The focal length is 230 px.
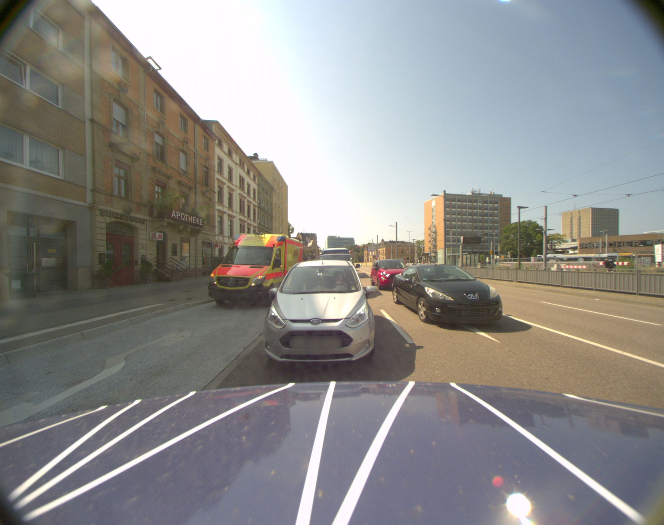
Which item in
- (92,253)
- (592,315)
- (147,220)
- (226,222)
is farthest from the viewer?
(226,222)

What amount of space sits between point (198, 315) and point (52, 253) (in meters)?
10.8

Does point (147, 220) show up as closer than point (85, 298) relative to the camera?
No

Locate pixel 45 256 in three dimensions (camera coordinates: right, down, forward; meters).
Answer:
(-13.74, -0.42, 11.12)

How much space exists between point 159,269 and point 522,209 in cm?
2547

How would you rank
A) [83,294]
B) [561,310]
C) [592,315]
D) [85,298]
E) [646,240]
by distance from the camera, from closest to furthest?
[592,315] < [561,310] < [85,298] < [83,294] < [646,240]

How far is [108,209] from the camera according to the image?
13.3 metres

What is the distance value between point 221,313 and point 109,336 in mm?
2810

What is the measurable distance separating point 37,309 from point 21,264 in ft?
16.3

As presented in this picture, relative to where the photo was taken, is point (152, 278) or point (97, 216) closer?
point (97, 216)

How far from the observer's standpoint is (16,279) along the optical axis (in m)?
8.79

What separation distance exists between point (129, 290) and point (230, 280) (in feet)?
34.8

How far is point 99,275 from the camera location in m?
12.7

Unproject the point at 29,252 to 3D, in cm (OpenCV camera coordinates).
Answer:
(-1374, -57, 1054)

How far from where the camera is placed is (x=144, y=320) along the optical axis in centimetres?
587

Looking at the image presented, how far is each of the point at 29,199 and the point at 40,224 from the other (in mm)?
1385

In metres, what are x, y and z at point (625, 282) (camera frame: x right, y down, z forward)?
(11.11, 0.67, 8.88)

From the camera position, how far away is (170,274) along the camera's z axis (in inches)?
689

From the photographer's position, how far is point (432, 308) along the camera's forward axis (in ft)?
16.8

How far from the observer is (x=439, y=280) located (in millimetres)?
6960

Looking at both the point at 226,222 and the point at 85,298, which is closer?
the point at 85,298

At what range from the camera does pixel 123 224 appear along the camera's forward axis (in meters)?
14.5

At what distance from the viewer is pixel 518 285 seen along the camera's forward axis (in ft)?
45.9
